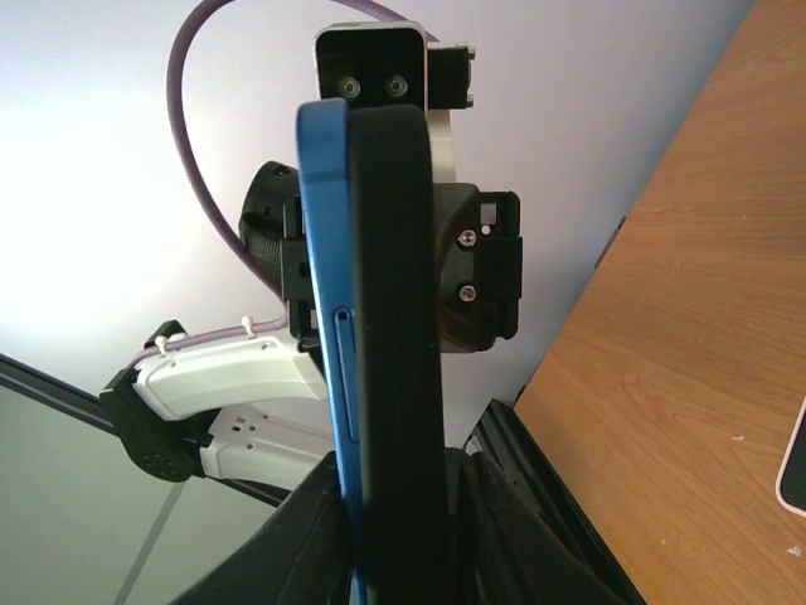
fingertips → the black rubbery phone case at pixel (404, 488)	29 millimetres
